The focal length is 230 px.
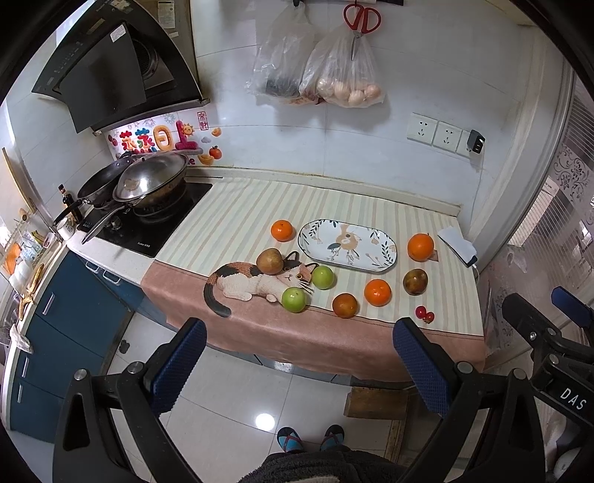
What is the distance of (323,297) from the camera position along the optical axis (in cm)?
54.6

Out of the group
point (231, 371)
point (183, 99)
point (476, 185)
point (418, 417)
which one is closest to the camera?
point (183, 99)

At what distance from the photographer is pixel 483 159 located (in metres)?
0.545

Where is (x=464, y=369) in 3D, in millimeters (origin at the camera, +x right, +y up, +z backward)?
(65, -46, -63)

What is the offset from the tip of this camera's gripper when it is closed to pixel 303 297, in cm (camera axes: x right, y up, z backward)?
(1.1, -6.5, -36.5)

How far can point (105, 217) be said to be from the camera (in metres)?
0.577

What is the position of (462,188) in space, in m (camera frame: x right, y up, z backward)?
(0.610, 0.237, -0.662)

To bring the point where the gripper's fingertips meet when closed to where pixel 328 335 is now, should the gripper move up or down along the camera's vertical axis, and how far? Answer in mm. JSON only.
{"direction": "down", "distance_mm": 151}

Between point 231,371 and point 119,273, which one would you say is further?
point 231,371

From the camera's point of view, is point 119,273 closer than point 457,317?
No

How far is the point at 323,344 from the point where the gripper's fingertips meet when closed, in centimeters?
38.9

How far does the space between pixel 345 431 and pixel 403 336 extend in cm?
120.3

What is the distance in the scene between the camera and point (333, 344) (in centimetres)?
47.1

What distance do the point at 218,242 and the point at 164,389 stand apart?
25.21 inches

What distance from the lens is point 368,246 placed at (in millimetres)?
640

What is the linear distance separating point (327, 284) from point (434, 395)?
470mm

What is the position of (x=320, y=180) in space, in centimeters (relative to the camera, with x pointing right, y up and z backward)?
(8.1, 27.0, -82.4)

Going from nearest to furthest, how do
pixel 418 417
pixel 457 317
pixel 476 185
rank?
pixel 457 317
pixel 476 185
pixel 418 417

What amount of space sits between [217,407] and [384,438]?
0.908m

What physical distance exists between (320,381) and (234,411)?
500 mm

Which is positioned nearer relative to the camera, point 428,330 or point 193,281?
point 428,330

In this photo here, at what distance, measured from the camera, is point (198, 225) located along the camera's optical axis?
2.368ft

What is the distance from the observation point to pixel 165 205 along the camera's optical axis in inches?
27.82

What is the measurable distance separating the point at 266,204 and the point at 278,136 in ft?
0.829

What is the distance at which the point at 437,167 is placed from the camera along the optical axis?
64.5 cm

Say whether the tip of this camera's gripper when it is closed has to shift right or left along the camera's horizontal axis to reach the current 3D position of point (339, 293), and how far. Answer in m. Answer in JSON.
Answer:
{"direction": "right", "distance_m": 0.102}

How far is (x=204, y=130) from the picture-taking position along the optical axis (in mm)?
766
